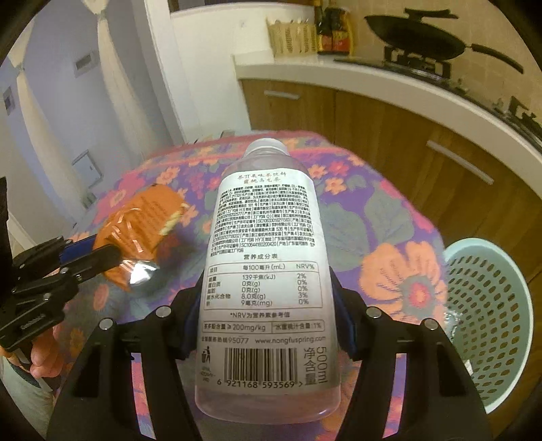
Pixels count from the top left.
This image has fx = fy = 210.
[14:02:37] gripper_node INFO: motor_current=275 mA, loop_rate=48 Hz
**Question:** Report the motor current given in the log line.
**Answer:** 275 mA

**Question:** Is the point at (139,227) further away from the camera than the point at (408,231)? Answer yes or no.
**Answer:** No.

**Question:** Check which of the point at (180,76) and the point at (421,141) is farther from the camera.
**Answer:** The point at (180,76).

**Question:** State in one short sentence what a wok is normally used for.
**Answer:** It is used for stir-frying and cooking food.

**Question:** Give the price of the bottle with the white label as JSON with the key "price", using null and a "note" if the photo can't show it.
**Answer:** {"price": null, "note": "can't tell from the photo"}

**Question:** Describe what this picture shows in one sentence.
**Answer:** A black gripper holds up a bottle with a white label covered in Chinese text, in front of a table with a purple and orange floral cloth and a kitchen-like counter with a black wok on a stove.

